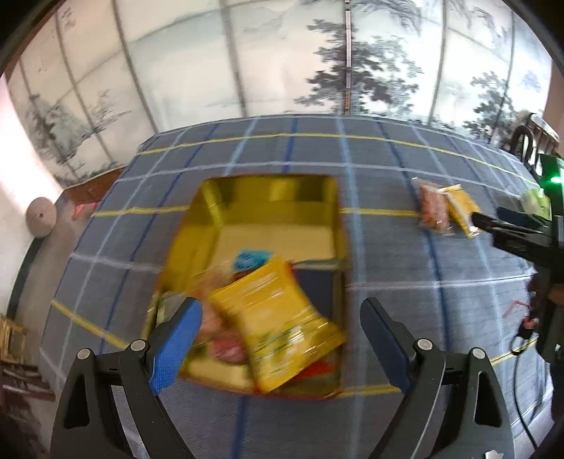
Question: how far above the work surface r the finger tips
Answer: Roughly 0.084 meters

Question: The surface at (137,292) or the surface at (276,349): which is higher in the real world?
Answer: The surface at (276,349)

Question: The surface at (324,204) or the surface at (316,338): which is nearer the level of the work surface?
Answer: The surface at (324,204)

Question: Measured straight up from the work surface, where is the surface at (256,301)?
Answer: Roughly 0.052 meters

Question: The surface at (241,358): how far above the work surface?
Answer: Roughly 0.023 meters

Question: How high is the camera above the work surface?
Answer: Roughly 0.209 meters

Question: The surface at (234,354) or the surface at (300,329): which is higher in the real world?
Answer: The surface at (300,329)

